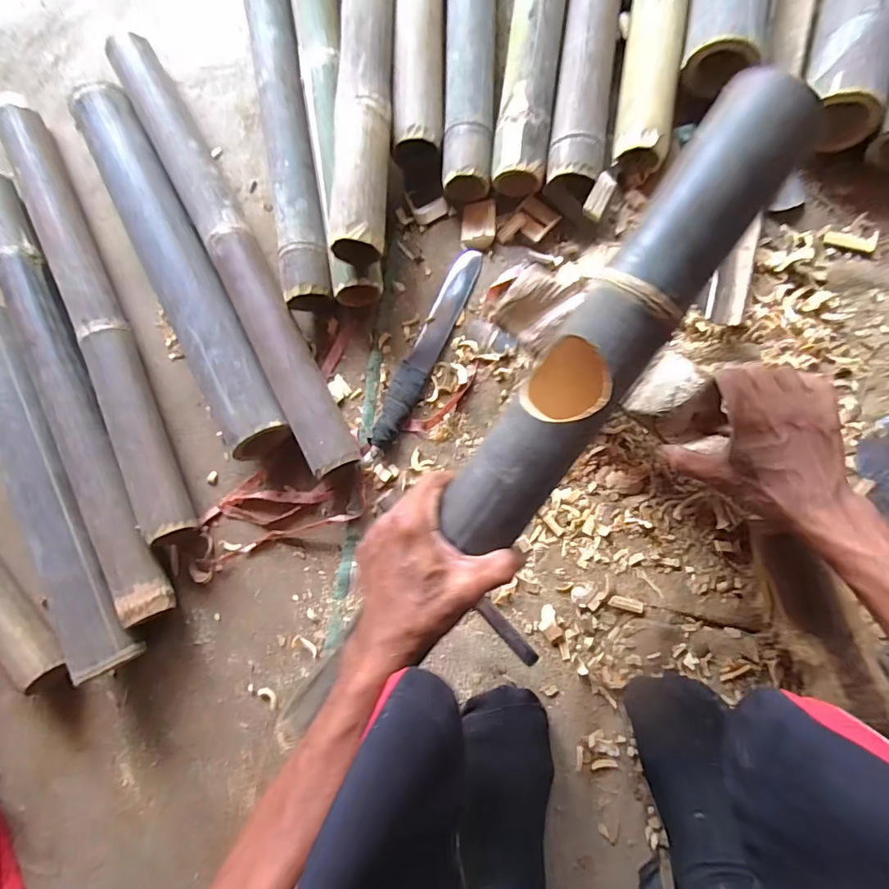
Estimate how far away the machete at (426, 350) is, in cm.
57.6
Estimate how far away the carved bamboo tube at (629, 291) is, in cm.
36.0
